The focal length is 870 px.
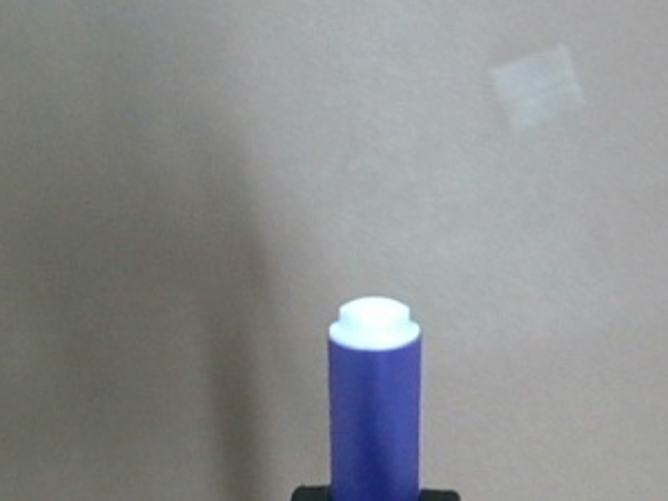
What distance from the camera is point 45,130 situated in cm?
29.5

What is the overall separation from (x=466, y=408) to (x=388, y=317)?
0.604 ft

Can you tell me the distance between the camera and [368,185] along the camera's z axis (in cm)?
30.2

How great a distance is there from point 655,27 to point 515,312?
115 mm

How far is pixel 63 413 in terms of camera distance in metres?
0.31

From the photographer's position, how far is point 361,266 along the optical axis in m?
0.31

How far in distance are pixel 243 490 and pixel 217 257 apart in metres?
0.09

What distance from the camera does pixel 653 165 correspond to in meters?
0.30

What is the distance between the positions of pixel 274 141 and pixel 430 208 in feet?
0.19

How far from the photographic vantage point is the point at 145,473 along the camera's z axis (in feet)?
1.03

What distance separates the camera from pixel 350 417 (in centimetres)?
14.2

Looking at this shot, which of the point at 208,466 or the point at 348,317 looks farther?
the point at 208,466

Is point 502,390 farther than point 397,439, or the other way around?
point 502,390

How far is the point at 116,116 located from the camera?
0.970 feet

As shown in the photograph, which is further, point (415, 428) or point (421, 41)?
point (421, 41)

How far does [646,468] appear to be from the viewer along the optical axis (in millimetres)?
321

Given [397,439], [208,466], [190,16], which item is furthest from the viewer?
[208,466]

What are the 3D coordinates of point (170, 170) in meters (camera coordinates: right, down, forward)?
(-0.055, -0.027, 0.299)

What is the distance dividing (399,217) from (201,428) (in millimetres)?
102

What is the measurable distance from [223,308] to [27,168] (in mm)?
80

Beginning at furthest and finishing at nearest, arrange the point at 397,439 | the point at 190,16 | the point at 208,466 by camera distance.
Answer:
the point at 208,466, the point at 190,16, the point at 397,439

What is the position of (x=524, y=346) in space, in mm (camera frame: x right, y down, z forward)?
(70, 35, 313)

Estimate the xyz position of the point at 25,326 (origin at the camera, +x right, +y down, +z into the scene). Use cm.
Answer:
(-10.3, 2.5, 30.4)
